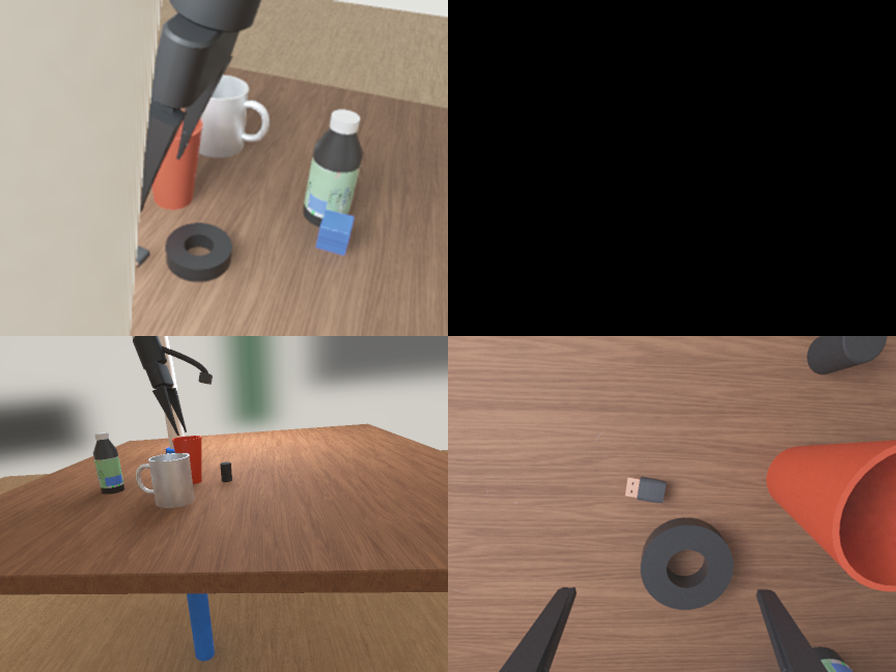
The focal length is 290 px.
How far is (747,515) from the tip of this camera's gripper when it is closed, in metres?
0.125

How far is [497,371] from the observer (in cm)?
20.0

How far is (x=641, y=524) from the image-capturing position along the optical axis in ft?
0.767

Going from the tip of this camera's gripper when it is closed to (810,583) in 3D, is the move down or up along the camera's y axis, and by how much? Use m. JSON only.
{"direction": "down", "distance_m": 0.030}

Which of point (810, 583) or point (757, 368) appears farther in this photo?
point (810, 583)

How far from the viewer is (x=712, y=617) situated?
0.259 m

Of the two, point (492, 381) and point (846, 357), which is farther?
point (492, 381)

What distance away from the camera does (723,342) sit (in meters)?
0.202

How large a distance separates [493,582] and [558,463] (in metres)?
0.115

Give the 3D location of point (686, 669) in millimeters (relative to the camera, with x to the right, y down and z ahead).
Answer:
(13, 153, 272)

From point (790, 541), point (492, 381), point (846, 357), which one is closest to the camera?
point (846, 357)

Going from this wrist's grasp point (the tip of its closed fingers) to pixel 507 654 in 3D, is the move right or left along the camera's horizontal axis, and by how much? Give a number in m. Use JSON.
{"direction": "left", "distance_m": 0.142}

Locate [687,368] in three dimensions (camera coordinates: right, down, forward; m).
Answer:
(0.011, -0.095, 0.206)

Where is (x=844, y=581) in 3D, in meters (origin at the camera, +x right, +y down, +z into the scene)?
(0.150, 0.067, 0.257)

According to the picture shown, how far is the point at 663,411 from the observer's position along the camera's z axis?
0.697 feet

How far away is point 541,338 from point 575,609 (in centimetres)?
20.8

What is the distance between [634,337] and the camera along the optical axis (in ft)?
0.653

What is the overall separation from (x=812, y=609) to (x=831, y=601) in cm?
1.7

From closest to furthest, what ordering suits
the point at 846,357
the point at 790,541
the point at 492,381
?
the point at 846,357
the point at 492,381
the point at 790,541

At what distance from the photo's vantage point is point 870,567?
0.489ft

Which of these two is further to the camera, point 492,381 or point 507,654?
point 507,654

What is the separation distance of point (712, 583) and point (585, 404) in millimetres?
163

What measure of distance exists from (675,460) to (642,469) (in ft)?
0.083

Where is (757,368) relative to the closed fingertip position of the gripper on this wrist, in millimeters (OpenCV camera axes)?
(63, -135, 76)

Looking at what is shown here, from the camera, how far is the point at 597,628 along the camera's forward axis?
0.256m

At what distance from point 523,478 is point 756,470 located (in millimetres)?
176

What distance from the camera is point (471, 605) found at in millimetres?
244
